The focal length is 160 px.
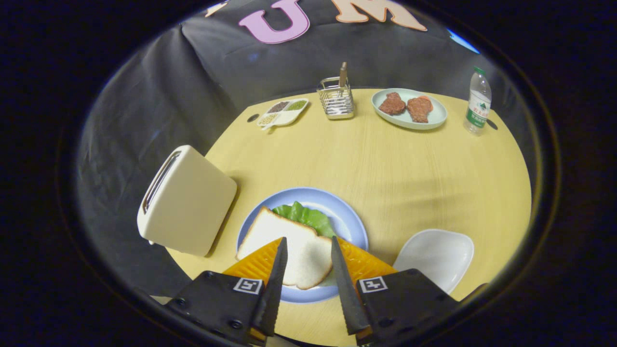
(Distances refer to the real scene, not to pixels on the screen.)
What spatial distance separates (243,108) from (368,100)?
68.4 cm

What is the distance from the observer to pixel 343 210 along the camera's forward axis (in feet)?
0.720

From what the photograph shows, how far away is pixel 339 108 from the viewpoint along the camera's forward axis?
0.353 meters

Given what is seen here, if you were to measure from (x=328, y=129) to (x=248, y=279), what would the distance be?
1.229 feet

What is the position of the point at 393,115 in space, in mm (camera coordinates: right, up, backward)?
(199, 183, -326)

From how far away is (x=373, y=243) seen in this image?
0.637ft

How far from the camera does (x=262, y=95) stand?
2.181 ft

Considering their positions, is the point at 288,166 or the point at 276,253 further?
the point at 288,166

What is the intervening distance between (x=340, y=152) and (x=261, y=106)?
539 millimetres

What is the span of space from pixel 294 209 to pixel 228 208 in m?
0.173

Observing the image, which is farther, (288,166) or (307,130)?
(307,130)

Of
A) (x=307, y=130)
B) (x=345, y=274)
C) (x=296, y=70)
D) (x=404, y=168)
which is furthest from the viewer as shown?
(x=296, y=70)

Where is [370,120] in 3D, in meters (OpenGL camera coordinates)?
(0.142, 0.165, -0.344)

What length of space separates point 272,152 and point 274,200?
0.171 m

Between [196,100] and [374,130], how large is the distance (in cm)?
85.6

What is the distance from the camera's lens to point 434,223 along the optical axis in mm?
176

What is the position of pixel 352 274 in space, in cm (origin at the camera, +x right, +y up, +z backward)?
(2.4, -6.7, -7.8)

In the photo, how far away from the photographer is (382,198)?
230 mm

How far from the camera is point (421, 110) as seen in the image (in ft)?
0.938

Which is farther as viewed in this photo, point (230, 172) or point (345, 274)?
point (230, 172)

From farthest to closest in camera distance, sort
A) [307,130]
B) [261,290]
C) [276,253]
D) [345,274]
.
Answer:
[307,130]
[276,253]
[345,274]
[261,290]

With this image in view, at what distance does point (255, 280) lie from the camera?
0.064m

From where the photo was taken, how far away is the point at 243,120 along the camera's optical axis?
0.593 meters
